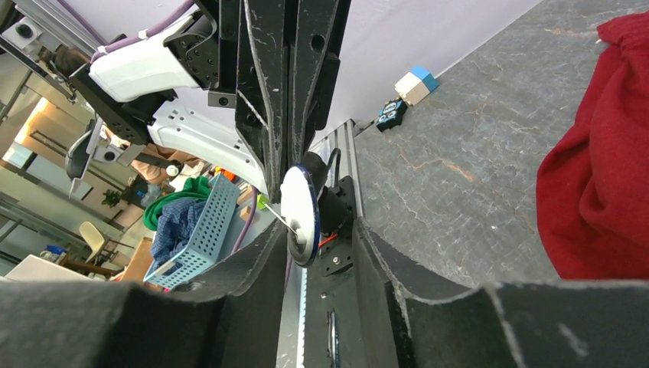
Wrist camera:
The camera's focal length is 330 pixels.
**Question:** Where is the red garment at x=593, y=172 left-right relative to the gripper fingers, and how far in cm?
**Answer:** Right: 21.4 centimetres.

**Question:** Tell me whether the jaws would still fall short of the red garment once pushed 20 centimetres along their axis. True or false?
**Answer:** False.

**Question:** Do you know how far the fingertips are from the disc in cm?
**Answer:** 1.3 centimetres.

